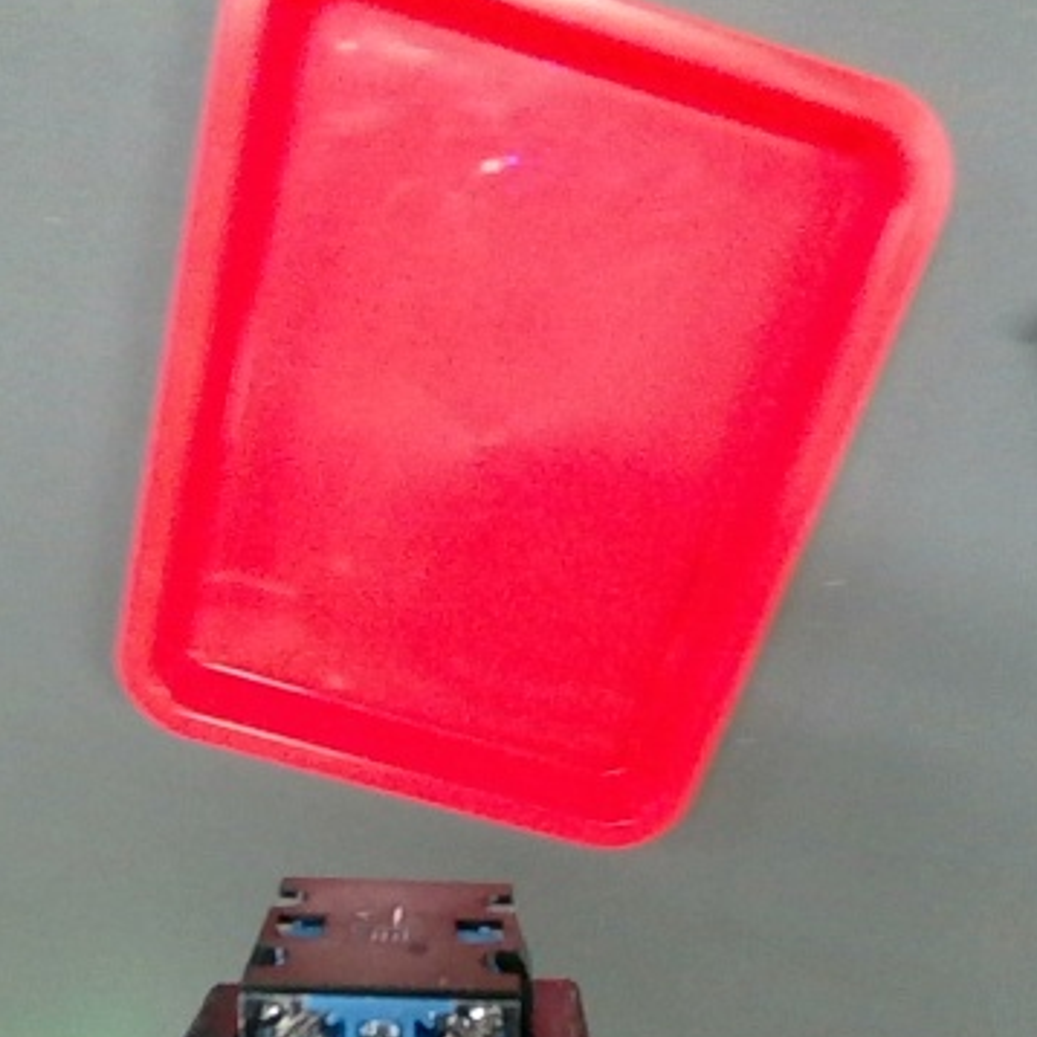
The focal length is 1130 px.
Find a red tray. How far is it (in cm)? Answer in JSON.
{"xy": [551, 259], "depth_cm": 44.5}
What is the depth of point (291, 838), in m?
0.57
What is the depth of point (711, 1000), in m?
0.60
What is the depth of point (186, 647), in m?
0.52
